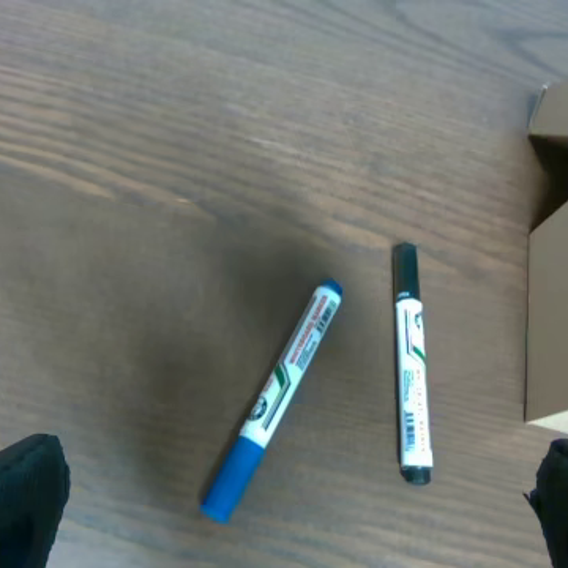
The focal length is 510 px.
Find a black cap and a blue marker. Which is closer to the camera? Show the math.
Black cap: at (406, 251), depth ≈ 31.9 cm
Blue marker: at (240, 464), depth ≈ 24.6 cm
Depths: 24.6 < 31.9
Answer: blue marker
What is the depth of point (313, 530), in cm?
25.2
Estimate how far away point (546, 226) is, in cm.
33.7
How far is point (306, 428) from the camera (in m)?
0.27
